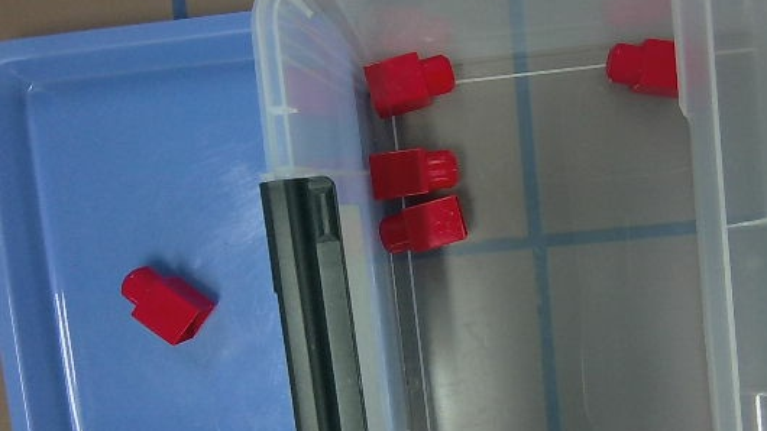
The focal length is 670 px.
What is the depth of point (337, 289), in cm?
31.6
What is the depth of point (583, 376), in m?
0.486
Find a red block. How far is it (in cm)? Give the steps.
Location: (171, 310)
Opposite edges: (127, 277), (199, 328)
Span in the image = √((199 − 127)² + (328 − 277)²) = 88 px
Actual span ≈ 5.9 cm
Depth = focal length × actual span / span in the image = 670 × 5.9 / 88 = 44.9 cm
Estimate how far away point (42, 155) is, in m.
0.481
